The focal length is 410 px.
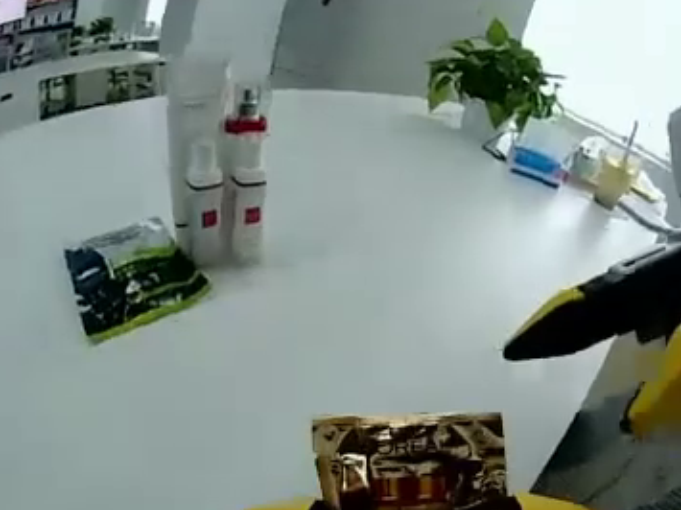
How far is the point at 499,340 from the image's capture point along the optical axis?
0.330 m

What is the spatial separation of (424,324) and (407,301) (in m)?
0.031

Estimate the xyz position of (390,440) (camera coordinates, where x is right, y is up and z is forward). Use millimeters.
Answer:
(13, -51, 104)

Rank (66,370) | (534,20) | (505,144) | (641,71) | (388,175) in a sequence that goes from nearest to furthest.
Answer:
(66,370) → (388,175) → (505,144) → (641,71) → (534,20)

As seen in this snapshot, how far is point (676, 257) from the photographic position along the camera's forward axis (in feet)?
0.472

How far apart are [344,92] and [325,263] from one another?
115.0cm

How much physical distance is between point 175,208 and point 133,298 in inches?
3.59

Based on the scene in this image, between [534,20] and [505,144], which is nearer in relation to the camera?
[505,144]

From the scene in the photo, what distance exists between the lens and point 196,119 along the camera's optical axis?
31.5 centimetres

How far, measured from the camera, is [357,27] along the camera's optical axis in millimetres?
2789

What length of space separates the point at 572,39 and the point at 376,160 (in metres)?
2.086

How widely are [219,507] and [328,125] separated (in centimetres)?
81.2

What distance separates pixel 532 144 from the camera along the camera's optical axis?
2.845ft

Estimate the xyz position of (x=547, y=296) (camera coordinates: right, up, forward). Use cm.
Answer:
(23.2, -4.2, 41.2)

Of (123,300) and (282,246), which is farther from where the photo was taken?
(282,246)

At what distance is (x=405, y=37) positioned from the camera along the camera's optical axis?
2.564m

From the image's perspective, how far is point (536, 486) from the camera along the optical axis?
0.677ft

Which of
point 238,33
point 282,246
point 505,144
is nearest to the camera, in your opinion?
point 282,246

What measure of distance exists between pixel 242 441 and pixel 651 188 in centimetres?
171.2

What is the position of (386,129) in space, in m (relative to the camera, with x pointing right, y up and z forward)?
(0.103, 0.307, 0.951)

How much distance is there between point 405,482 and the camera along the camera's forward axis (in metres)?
0.097

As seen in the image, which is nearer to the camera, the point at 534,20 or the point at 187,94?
the point at 187,94

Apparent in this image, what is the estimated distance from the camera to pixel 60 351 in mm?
239
